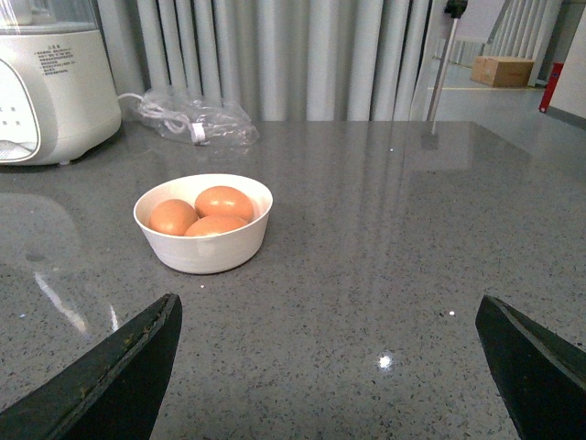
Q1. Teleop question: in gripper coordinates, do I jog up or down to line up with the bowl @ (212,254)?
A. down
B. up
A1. A

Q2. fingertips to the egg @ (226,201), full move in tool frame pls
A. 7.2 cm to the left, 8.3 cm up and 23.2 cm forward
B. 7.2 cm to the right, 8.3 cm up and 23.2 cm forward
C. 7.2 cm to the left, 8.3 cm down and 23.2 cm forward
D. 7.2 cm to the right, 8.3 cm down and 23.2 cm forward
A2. C

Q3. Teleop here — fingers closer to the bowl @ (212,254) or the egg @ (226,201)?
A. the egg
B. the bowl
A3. B

